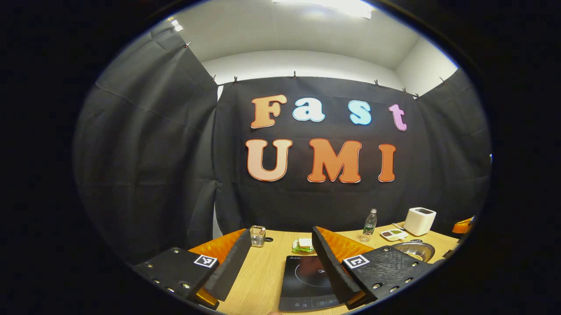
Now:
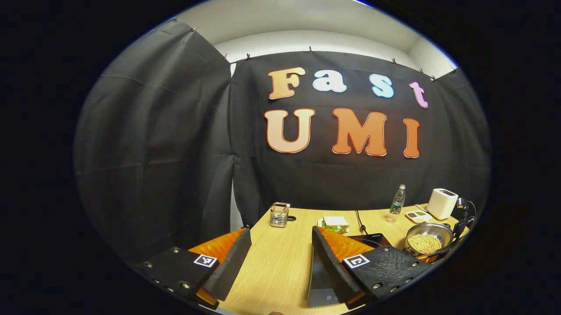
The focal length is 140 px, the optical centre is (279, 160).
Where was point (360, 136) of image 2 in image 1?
[335, 165]
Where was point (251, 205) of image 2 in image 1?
[232, 226]
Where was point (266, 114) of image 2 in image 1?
[247, 143]
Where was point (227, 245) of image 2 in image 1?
on the gripper
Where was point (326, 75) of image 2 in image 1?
[306, 103]
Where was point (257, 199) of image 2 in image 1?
[237, 221]
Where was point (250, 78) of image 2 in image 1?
[235, 104]
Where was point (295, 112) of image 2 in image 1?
[274, 142]
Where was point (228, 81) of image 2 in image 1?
[214, 105]
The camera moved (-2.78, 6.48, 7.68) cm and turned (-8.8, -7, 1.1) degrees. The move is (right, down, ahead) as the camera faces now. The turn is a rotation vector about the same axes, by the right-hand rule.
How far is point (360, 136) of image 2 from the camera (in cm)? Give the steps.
In image 1: (335, 165)
Lens distortion: too large to triangulate
Estimated depth ≈ 78.7 cm
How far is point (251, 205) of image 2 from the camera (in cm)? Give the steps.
In image 1: (232, 226)
Lens distortion: too large to triangulate
Estimated depth ≈ 103.9 cm
